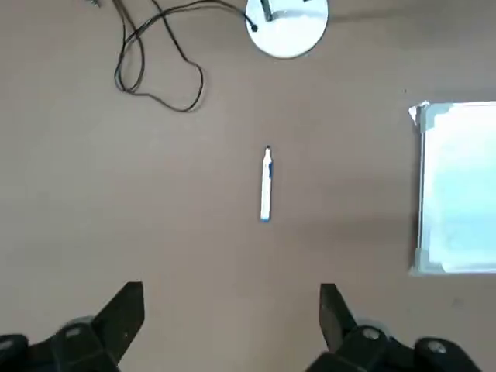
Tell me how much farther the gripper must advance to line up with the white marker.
39.5 centimeters
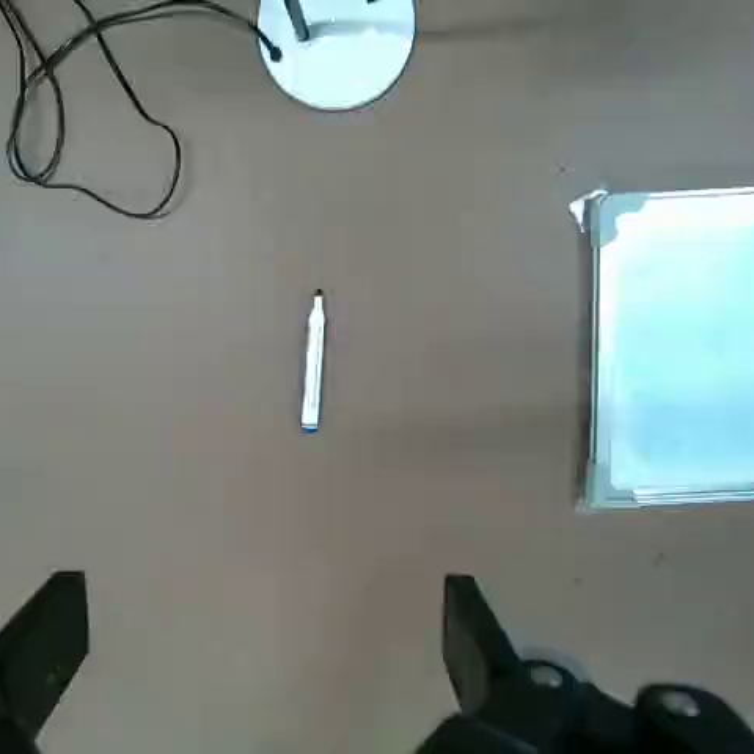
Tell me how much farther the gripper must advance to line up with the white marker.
43.7 centimeters
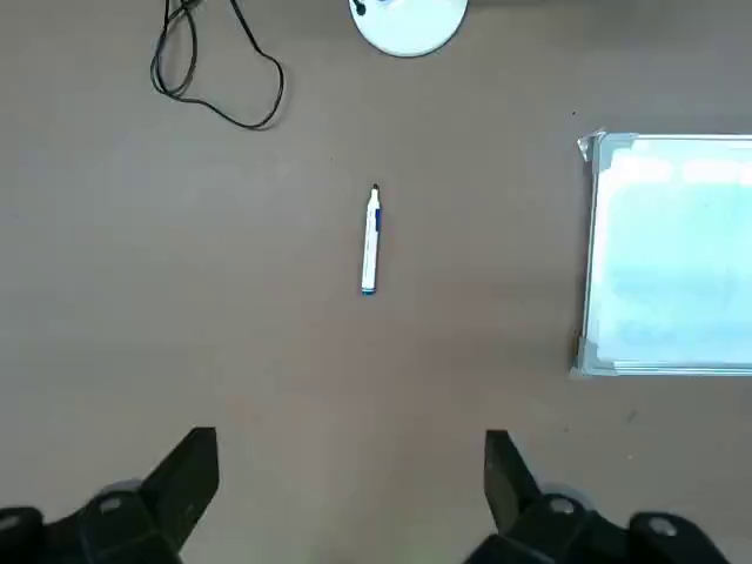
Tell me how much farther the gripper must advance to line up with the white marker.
42.3 centimeters
